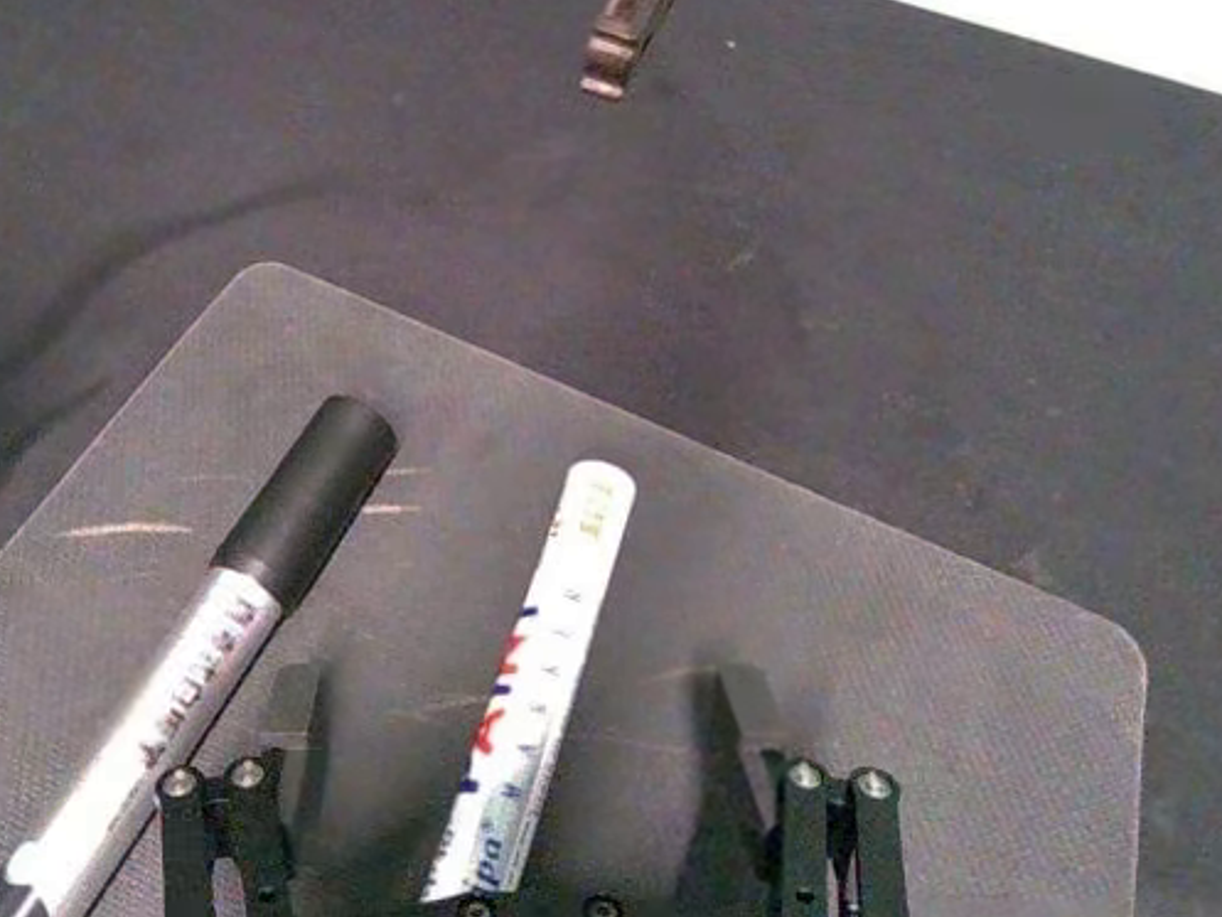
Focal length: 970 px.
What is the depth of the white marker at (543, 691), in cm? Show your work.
Real size ~ 1.5 cm
Edges: (498, 676), (574, 702)
Size in the image = sqrt((574 - 498)**2 + (702 - 676)**2) = 80 px
Distance = focal length * real size / size in the image = 970 * 1.5 / 80 = 18.2 cm
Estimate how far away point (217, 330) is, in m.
0.241
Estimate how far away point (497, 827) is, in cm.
16.9
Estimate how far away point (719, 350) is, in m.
0.245
